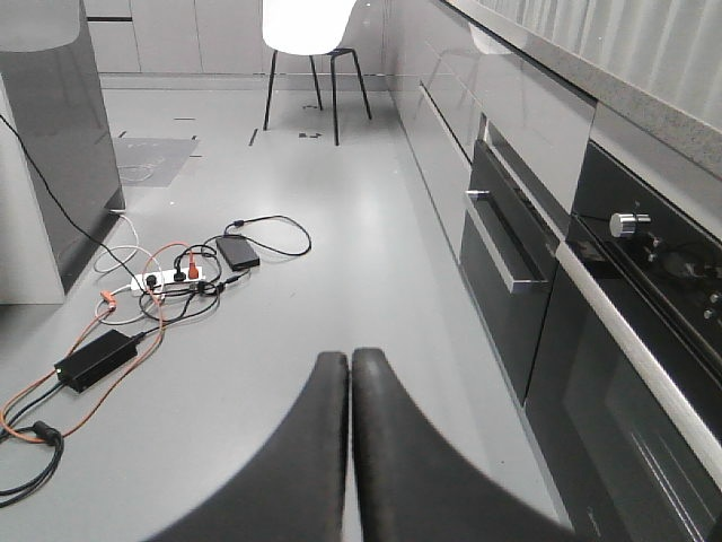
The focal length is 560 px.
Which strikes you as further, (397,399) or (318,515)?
(397,399)

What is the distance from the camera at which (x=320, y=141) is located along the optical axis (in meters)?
2.973

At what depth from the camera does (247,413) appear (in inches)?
51.76

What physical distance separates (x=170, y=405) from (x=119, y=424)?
0.381 feet

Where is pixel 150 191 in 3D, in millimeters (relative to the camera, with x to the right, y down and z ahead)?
(-839, -241, 2389)

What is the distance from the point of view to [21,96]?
4.836ft

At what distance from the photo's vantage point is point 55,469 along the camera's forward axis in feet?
3.860

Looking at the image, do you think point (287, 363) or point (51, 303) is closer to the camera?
point (287, 363)

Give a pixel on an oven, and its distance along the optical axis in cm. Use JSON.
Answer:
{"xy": [632, 339], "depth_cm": 67.0}

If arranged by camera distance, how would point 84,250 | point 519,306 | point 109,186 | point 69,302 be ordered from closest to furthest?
point 519,306 < point 69,302 < point 84,250 < point 109,186

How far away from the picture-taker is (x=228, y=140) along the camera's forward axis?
2.951 meters

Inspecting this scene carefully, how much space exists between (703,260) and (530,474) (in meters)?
0.750

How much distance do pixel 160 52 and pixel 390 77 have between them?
1.519 metres

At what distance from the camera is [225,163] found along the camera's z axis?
2.676 metres

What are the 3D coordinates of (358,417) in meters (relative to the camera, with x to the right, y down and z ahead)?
(0.002, 0.029, 0.097)

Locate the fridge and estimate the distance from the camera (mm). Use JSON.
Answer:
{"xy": [56, 136], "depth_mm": 1672}

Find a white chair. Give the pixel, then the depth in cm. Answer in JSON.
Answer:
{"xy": [307, 28], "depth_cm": 280.0}

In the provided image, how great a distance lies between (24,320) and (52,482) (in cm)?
62.5

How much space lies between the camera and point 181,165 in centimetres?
263.9

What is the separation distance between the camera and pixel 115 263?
6.170 ft
